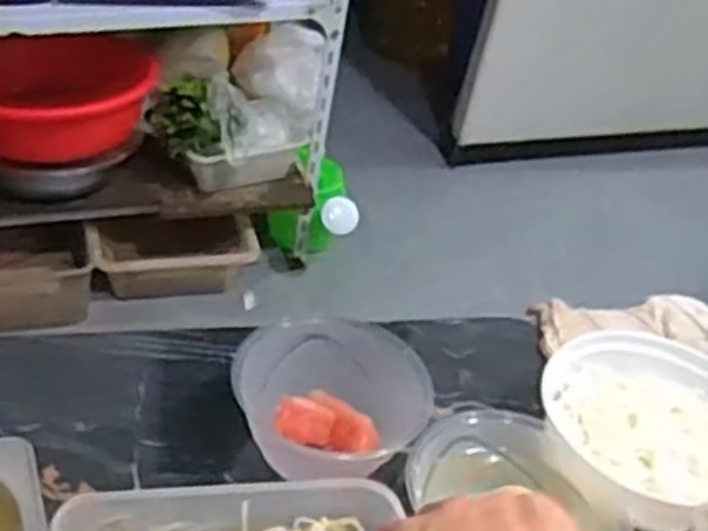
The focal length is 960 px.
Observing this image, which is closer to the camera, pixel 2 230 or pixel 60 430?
pixel 60 430

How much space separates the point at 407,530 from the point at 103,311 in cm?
176.2

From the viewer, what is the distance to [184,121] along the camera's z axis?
75.28 inches

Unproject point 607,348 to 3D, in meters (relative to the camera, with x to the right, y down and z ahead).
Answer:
(0.200, 0.066, 0.807)

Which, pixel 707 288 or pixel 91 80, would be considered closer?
pixel 91 80

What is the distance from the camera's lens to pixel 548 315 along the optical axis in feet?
3.03

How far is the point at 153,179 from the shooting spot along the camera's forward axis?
1.98 m

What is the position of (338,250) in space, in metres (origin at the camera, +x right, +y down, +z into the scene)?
(-0.042, -0.036, 2.360)

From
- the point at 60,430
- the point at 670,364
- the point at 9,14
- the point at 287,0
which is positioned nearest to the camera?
the point at 60,430

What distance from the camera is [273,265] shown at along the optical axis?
7.424 ft

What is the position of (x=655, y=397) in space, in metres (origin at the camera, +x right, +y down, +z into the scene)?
(0.232, 0.104, 0.792)

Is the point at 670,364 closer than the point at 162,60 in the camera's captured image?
Yes

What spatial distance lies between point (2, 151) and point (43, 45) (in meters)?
0.23

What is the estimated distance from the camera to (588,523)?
0.70m

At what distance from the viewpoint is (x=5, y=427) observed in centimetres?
71.6

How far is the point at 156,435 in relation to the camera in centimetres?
73.2

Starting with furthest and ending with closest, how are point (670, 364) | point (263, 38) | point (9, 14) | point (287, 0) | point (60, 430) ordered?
point (263, 38) > point (287, 0) > point (9, 14) > point (670, 364) > point (60, 430)

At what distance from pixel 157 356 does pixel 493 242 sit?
176.7 cm

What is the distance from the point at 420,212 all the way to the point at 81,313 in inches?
38.46

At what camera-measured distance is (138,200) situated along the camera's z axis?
6.572 feet

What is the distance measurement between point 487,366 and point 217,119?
1143 mm

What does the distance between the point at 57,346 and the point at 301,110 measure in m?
1.39

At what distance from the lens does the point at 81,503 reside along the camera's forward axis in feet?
1.93
